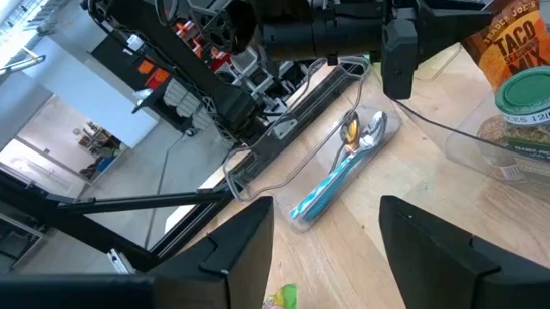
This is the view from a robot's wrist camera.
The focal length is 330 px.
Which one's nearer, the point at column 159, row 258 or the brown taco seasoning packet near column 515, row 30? the brown taco seasoning packet near column 515, row 30
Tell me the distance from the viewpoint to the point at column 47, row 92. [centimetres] 477.4 centimetres
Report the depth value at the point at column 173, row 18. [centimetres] 38.2 centimetres
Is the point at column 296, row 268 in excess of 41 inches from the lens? no
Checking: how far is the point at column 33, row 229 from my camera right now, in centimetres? 511.1 centimetres
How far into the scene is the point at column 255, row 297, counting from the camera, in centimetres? 8.1 centimetres
